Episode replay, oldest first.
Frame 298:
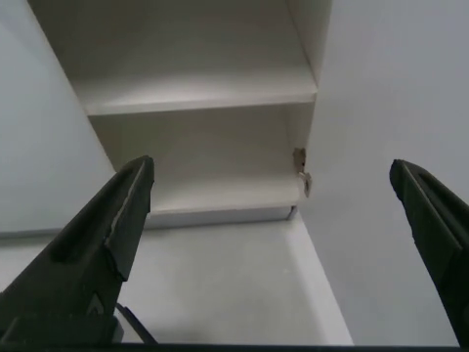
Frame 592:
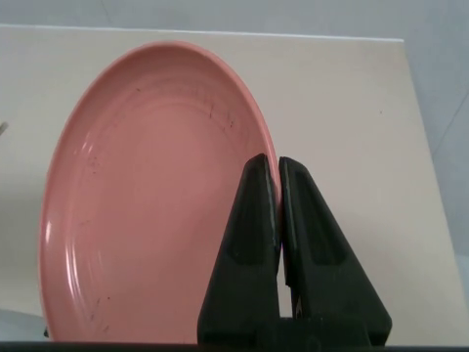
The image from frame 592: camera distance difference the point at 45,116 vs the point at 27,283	0.201 metres
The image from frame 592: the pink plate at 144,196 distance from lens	0.187 metres
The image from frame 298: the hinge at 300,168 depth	0.664 metres
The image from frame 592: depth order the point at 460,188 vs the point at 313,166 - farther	the point at 460,188
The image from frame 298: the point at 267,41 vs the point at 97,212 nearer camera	the point at 97,212
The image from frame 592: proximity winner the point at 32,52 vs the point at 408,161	the point at 408,161
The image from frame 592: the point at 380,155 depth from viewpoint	0.463 metres
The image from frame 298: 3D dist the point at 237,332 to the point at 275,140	0.454 metres
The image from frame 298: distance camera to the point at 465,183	0.248 metres
